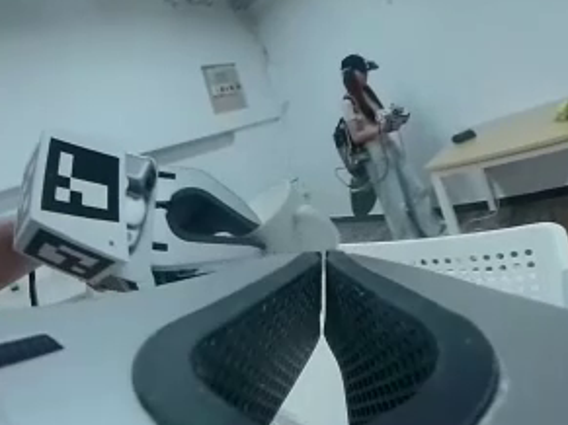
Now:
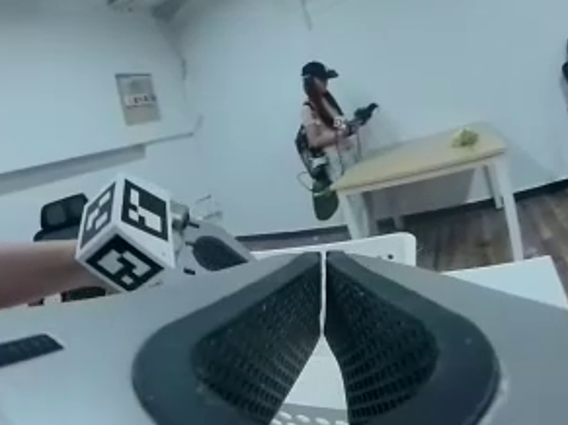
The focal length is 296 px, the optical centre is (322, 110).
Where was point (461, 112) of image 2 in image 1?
[565, 82]
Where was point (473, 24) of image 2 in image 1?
out of view
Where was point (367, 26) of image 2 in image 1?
out of view
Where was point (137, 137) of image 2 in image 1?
[225, 125]
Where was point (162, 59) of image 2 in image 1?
[245, 48]
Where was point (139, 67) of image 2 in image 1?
[223, 57]
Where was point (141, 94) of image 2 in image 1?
[227, 83]
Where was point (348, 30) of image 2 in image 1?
[431, 1]
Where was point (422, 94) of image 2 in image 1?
[517, 65]
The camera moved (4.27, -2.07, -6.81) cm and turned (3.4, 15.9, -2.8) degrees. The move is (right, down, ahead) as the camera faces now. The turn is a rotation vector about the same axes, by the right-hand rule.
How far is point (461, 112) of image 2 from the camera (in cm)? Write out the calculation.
In image 1: (565, 82)
Lens distortion: too large to triangulate
Depth by eye ≈ 224.3 cm
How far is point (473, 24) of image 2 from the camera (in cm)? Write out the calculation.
In image 1: out of view, so can't triangulate
Depth by eye ≈ 214.1 cm
